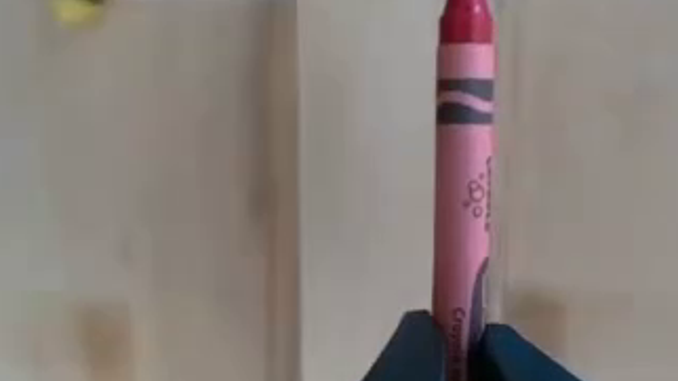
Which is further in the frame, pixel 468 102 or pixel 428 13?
pixel 428 13

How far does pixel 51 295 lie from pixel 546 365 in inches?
5.49

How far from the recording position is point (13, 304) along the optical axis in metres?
0.186

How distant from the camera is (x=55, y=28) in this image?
16.7cm

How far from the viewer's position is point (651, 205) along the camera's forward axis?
0.426 ft

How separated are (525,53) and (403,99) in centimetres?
2.6

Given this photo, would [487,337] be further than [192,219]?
No

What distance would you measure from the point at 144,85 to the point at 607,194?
0.344 feet

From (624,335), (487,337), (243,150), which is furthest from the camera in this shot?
(243,150)

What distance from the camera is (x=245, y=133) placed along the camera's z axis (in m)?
0.156

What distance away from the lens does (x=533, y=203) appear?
13.7 centimetres

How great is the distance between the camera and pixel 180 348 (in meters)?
0.172

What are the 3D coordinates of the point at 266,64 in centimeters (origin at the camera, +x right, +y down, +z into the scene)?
(-1.5, -2.7, 15.2)

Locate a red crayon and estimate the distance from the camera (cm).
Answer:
(460, 169), 9.5 cm

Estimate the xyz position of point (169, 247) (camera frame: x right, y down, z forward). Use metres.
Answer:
(-0.040, 0.014, 0.167)

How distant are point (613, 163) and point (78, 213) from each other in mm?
126

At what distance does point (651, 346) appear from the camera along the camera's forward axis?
0.134 m

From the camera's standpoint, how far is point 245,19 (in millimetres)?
152
